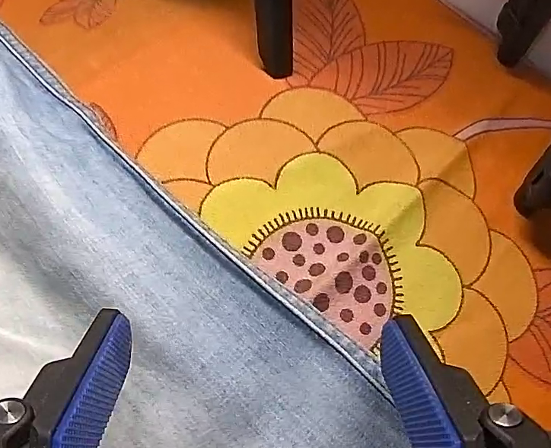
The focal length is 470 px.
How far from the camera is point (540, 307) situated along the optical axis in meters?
0.161

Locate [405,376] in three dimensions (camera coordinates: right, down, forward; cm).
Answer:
(3.0, 3.5, 10.2)

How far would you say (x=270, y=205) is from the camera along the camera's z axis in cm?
17.2

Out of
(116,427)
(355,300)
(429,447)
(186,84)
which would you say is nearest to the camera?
(429,447)

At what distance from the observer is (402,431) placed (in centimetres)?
13.7

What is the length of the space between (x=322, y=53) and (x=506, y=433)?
17.8 cm

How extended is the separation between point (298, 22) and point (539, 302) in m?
0.166

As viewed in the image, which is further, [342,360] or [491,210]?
[491,210]

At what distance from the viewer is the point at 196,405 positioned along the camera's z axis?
0.458ft

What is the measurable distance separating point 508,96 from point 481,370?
131 mm

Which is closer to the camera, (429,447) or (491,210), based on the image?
(429,447)

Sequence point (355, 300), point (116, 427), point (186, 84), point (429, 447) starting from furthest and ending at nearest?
point (186, 84), point (355, 300), point (116, 427), point (429, 447)

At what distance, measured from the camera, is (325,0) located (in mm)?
223

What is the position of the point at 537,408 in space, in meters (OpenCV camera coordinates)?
(0.096, 0.068, 0.144)

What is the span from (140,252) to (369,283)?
8.0 cm

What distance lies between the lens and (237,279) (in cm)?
15.6

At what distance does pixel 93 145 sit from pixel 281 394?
0.115 meters

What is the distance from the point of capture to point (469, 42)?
21.8 centimetres

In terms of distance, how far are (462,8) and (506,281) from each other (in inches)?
6.01

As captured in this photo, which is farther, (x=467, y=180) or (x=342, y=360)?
(x=467, y=180)

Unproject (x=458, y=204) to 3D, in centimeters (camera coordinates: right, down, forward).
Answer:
(7.2, -0.7, 17.7)

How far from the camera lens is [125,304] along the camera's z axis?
0.148 m

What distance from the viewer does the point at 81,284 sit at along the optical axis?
0.150 m
